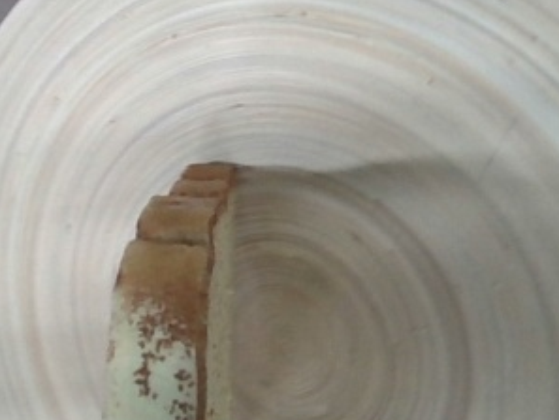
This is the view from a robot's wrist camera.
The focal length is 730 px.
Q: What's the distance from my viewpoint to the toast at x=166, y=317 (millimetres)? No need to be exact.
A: 122
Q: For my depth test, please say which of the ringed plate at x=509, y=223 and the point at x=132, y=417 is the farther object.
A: ringed plate at x=509, y=223
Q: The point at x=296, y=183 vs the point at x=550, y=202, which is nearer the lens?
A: point at x=550, y=202
